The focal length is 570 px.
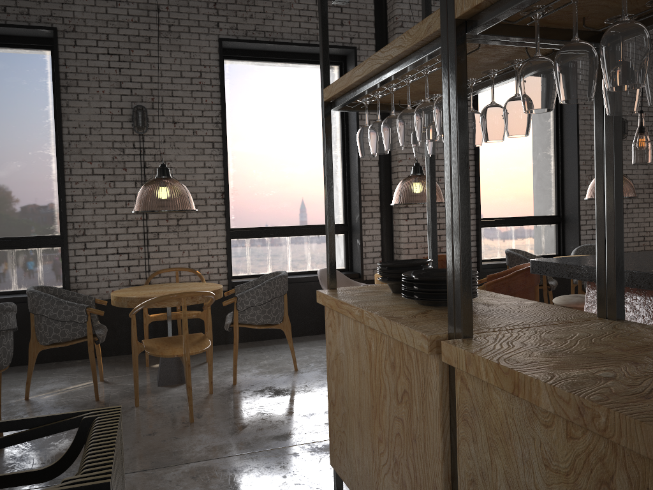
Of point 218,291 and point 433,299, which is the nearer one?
point 433,299

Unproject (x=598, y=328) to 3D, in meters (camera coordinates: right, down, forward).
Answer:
(0.84, 0.29, 1.74)

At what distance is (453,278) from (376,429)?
0.86m

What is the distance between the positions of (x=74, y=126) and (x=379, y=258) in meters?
3.66

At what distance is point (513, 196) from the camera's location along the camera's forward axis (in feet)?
25.5

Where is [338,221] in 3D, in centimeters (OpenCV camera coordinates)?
(15, -15, 699)

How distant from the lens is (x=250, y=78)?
260 inches

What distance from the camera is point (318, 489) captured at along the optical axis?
9.58 ft

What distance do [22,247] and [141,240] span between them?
120 centimetres

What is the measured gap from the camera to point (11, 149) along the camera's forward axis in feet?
19.2

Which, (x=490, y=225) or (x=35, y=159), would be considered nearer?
(x=35, y=159)

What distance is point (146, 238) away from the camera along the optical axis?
6.00 metres

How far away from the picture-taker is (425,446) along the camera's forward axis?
72.8 inches

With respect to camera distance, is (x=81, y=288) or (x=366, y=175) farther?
(x=366, y=175)

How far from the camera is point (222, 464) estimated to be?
10.6 feet

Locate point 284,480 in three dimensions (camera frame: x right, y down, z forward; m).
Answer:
(-0.22, 1.32, 3.03)

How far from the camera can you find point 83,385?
192 inches

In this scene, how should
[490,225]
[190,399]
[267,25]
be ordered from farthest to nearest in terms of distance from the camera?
[490,225]
[267,25]
[190,399]

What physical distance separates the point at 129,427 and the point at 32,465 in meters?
0.66

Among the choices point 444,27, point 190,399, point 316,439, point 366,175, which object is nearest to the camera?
point 444,27

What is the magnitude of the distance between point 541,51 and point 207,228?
4711 millimetres

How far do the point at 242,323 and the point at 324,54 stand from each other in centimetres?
276

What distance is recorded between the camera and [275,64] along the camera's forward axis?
6688 mm
